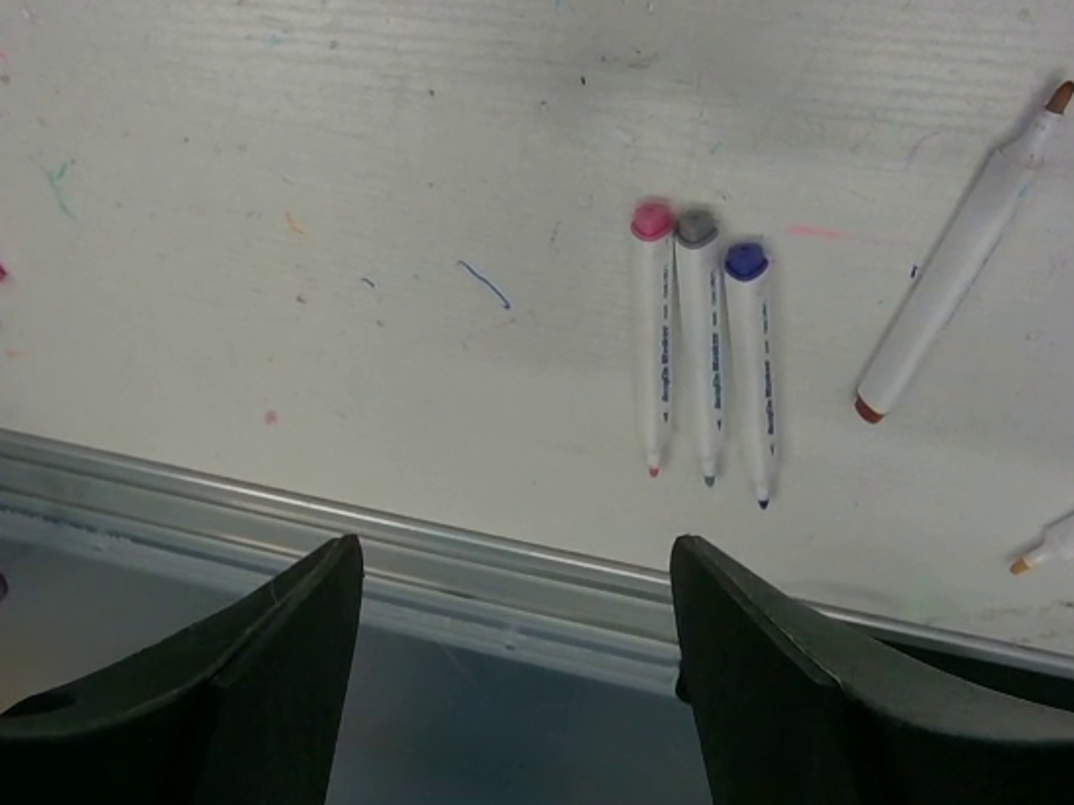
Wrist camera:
Can u tell how long the thin white pen barrel at column 988, row 209 is
=> 0.085 m
Depth of the thin white pen barrel at column 988, row 209 from the viewer?
=> 0.211 m
gripper aperture needed for the thin white pen barrel at column 988, row 209?
=> 0.014 m
